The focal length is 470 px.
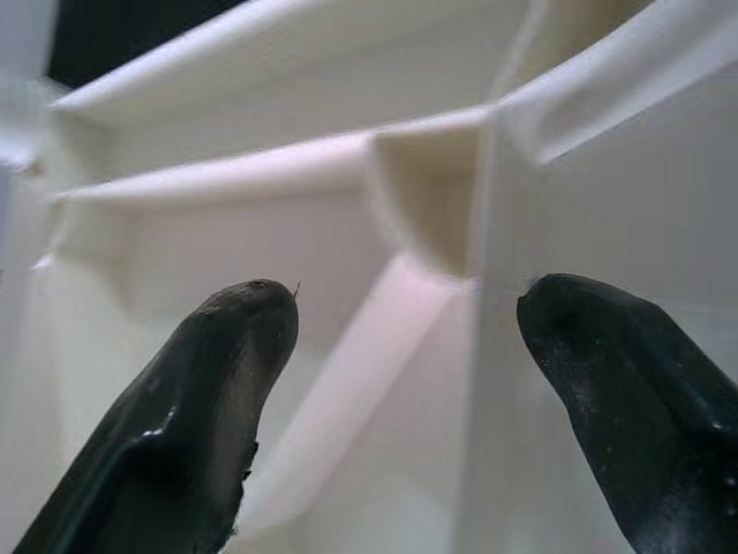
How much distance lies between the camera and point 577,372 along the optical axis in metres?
0.082

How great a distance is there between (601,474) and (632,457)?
11 mm

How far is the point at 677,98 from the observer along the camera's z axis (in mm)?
102

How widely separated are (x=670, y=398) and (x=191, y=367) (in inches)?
2.45

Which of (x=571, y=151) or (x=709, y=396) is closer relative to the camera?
(x=709, y=396)

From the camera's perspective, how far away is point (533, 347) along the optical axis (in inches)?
3.77

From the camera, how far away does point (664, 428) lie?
0.059 m

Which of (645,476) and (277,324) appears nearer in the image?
(645,476)

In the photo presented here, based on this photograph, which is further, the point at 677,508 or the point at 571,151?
the point at 571,151

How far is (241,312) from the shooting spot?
7.7 cm

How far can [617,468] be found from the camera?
0.070 meters

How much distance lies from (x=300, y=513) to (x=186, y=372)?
5.05 inches

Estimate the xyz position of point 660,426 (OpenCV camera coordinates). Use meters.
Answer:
(0.037, 0.019, 0.060)

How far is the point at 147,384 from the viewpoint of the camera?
0.062 metres

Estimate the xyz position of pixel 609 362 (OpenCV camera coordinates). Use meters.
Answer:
(0.036, 0.013, 0.071)

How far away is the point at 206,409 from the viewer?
0.201 ft

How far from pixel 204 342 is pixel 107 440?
1.7cm

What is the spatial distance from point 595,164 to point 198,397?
10.0 centimetres

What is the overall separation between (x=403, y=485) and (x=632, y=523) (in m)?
0.081

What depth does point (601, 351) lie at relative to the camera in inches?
2.87

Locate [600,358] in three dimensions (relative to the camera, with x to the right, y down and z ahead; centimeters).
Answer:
(3.6, 1.3, 7.4)
